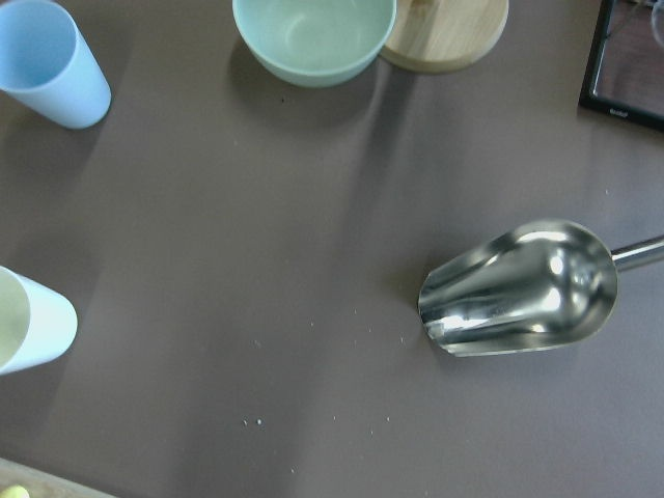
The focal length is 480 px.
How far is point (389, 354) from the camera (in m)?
0.40
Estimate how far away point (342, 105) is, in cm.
44.5
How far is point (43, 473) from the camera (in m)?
0.37
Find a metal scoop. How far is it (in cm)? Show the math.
Pixel: (552, 256)
Opposite edges: (534, 220), (550, 347)
Size in pixels = √((550 - 534)² + (347 - 220)²) = 128 px
True size ≈ 9.9 cm
Distance from the camera = focal length · true size / size in pixels = 480 · 9.9 / 128 = 37.1 cm
